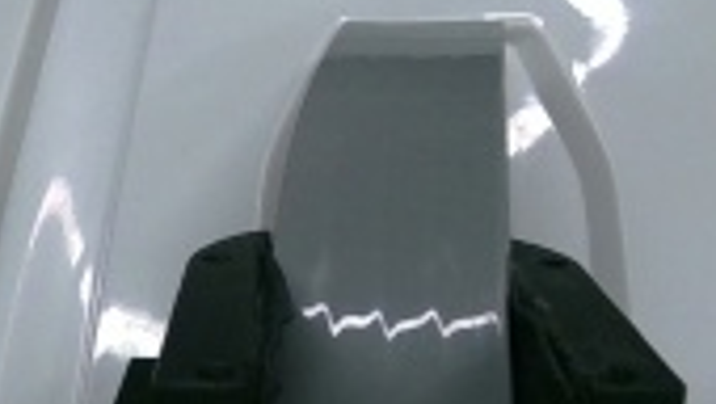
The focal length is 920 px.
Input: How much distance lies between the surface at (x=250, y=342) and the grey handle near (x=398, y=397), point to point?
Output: 0.6 in.
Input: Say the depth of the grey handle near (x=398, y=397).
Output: 3.5 in.
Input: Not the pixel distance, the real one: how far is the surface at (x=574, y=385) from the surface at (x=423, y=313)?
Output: 0.7 in.
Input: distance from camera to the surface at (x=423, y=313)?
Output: 3.6 in.
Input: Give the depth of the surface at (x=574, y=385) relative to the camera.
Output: 3.1 in.
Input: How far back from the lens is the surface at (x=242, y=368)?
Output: 3.0 in.
